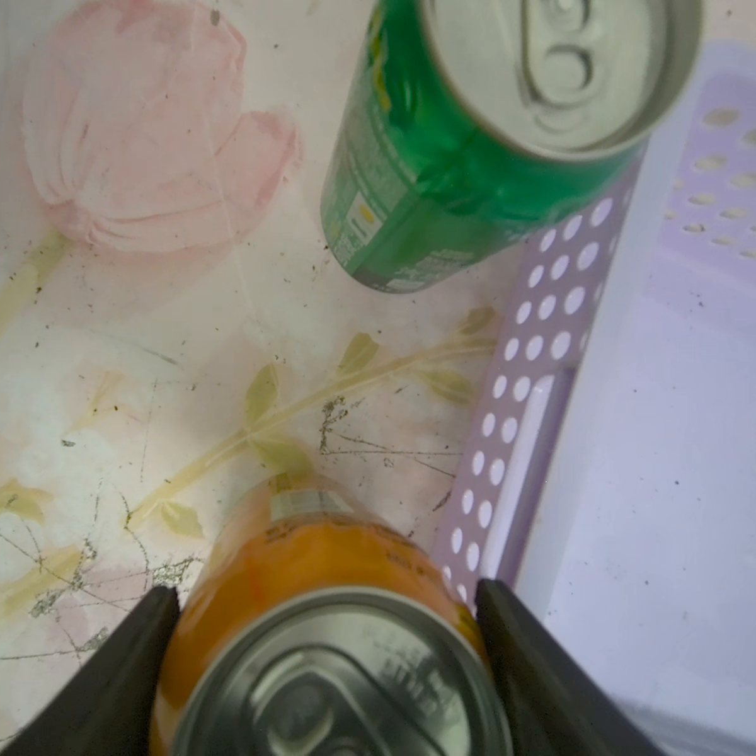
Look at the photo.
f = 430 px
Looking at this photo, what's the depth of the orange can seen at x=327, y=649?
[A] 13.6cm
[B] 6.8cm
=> B
